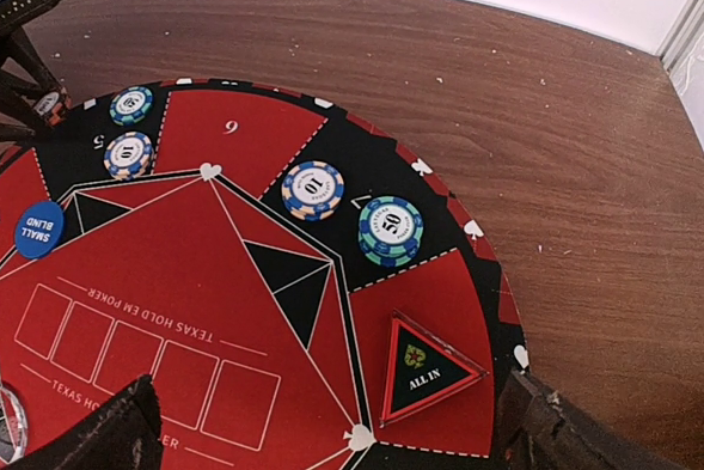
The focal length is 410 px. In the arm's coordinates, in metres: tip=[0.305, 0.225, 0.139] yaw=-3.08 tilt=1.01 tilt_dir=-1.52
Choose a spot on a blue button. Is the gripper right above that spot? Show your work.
Blue button: at (41, 225)
Going straight down, the gripper lands at: (332, 420)
Gap right in the image ≈ -0.217 m
Gap up in the image ≈ 0.116 m
Image right, in the arm's axes = (cos(yaw), sin(yaw)) = (cos(-3.08), sin(-3.08)) = (-0.998, -0.062)
Image up, in the arm's axes = (-sin(yaw), cos(yaw)) = (0.062, -0.998)
Move = gap right · image right + gap up · image up = -0.217 · (-0.998, -0.062) + 0.116 · (0.062, -0.998) = (0.224, -0.102) m
Target = tip + move = (0.305, 0.225) + (0.224, -0.102) = (0.529, 0.123) m
Distance to move = √(0.224² + (-0.102)²) = 0.246 m
Lined up (within 0.02 m)? 0.246 ≥ 0.02, so no
